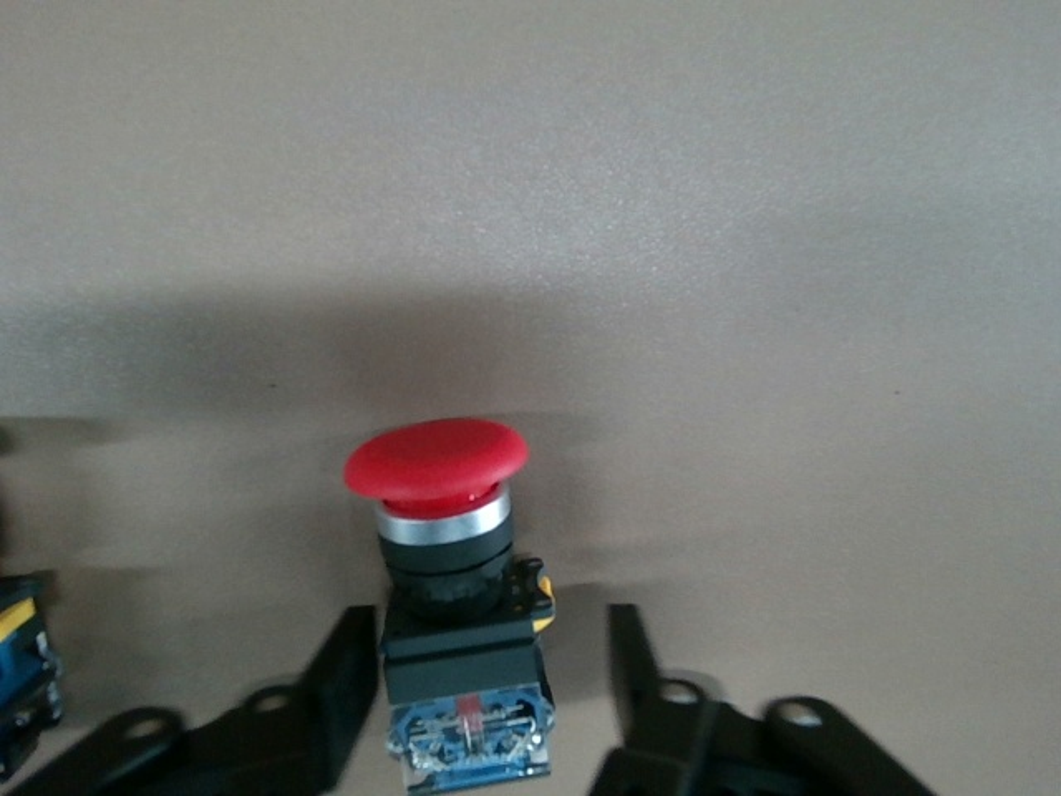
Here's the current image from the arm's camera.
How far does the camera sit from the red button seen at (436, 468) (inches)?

5.2

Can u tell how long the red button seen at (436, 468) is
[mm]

39

